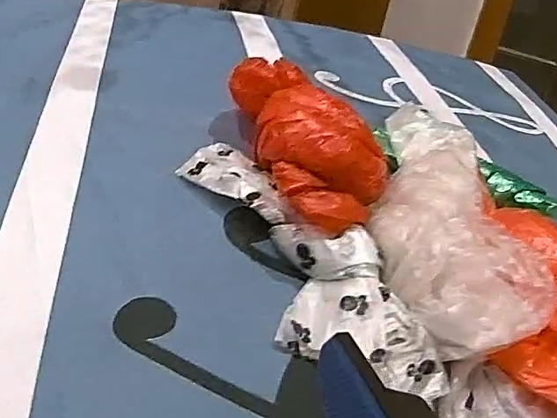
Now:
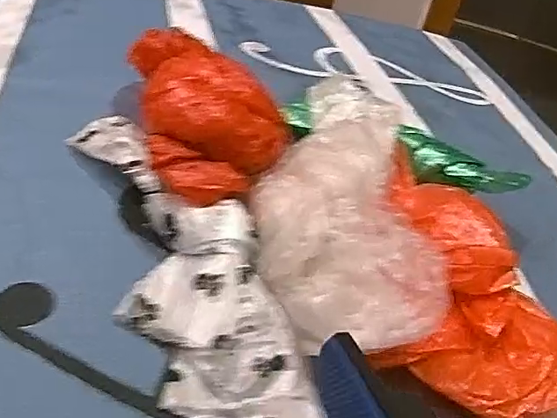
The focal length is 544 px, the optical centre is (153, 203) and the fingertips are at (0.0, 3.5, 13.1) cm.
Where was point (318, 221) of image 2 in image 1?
[439, 240]
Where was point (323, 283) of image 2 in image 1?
[451, 295]
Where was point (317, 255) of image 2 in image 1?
[443, 271]
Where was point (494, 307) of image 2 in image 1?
out of view
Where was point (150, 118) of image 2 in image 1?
[270, 147]
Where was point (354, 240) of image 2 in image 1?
[469, 254]
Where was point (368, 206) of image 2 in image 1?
[474, 222]
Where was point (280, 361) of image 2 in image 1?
[429, 365]
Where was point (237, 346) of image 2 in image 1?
[390, 357]
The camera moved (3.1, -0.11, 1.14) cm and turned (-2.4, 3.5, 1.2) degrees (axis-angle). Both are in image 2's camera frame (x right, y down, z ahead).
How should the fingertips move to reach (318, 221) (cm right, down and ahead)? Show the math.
Same point in image 1: (439, 240)
Lens distortion: too large to triangulate
Estimated depth ≈ 17.7 cm
Right of the camera ≈ 5.6 cm
Down from the camera ≈ 0.6 cm
From the fingertips = (right, down, depth) - fingertips = (5.6, 0.6, 17.7) - (0.0, 3.5, 13.1) = (5.6, -2.9, 4.6) cm
Between the fingers? no
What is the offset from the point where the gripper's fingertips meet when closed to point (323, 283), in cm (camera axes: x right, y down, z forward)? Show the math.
Same point in image 1: (451, 295)
Lens distortion: too large to triangulate
Estimated depth ≈ 16.8 cm
Right of the camera ≈ 5.5 cm
Down from the camera ≈ 2.6 cm
From the fingertips = (right, down, depth) - fingertips = (5.5, 2.6, 16.8) - (0.0, 3.5, 13.1) = (5.5, -0.9, 3.7) cm
Between the fingers? no
